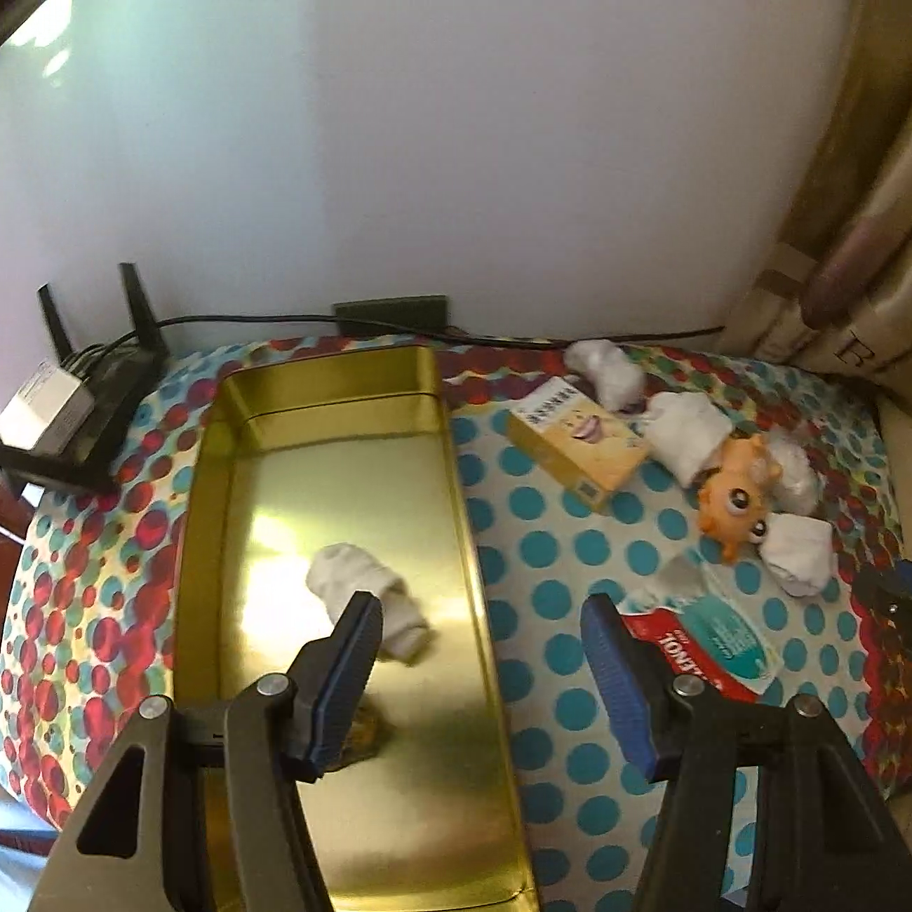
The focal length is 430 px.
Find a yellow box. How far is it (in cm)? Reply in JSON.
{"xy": [575, 443], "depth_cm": 27.6}
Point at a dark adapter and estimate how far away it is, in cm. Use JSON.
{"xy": [393, 309], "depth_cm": 35.7}
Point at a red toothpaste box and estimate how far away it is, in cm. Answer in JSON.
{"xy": [712, 646], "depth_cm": 20.6}
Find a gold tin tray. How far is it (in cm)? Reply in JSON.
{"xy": [347, 372], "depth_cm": 29.2}
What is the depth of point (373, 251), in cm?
32.0
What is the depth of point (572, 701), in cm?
20.2
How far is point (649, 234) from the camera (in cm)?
32.3
